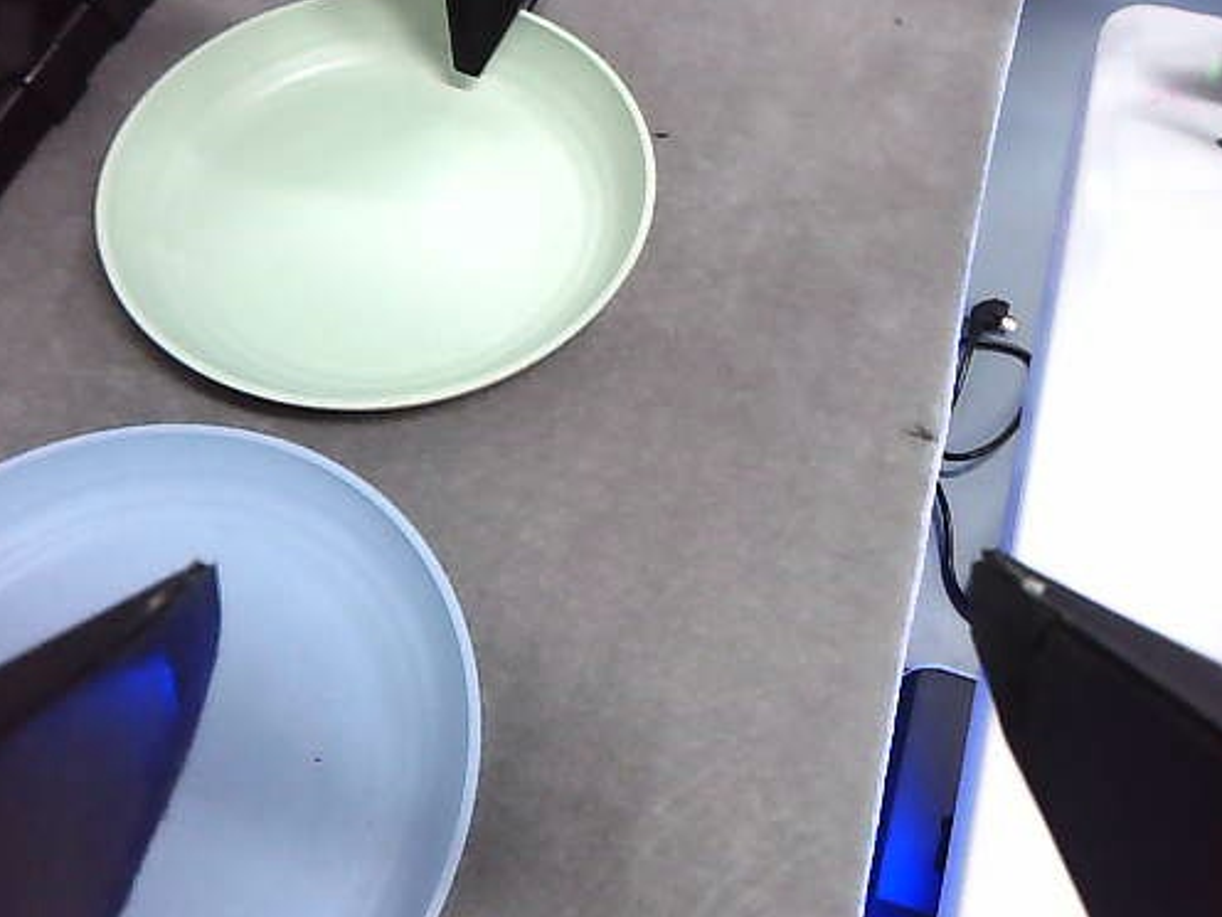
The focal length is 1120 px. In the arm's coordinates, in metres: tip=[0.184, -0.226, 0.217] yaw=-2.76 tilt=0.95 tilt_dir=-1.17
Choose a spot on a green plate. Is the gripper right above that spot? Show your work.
Green plate: pixel (333, 223)
Spot straight below the gripper: (627, 899)
Offset right in the image ≈ -0.106 m
Offset up in the image ≈ 0.231 m
Image right, in the arm's axes = (cos(yaw), sin(yaw)) = (cos(-2.76), sin(-2.76)) = (-0.928, -0.372)
Image up, in the arm's axes = (-sin(yaw), cos(yaw)) = (0.372, -0.928)
Move = offset right × image right + offset up × image up = -0.106 × (-0.928, -0.372) + 0.231 × (0.372, -0.928) = (0.184, -0.175) m
Goal = tip + move = (0.184, -0.226) + (0.184, -0.175) = (0.368, -0.401) m
Distance to move = √(0.184² + (-0.175)²) = 0.254 m
Lined up (within 0.02 m)? 0.254 ≥ 0.02, so no
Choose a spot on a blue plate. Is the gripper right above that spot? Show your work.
Blue plate: pixel (323, 627)
Spot straight below the gripper: (627, 899)
Offset right in the image ≈ -0.089 m
Offset up in the image ≈ 0.073 m
Image right, in the arm's axes = (cos(yaw), sin(yaw)) = (cos(-2.76), sin(-2.76)) = (-0.928, -0.372)
Image up, in the arm's axes = (-sin(yaw), cos(yaw)) = (0.372, -0.928)
Move = offset right × image right + offset up × image up = -0.089 × (-0.928, -0.372) + 0.073 × (0.372, -0.928) = (0.110, -0.035) m
Goal = tip + move = (0.184, -0.226) + (0.110, -0.035) = (0.294, -0.261) m
Distance to move = √(0.110² + (-0.035)²) = 0.115 m
Lined up (within 0.02 m)? 0.115 ≥ 0.02, so no
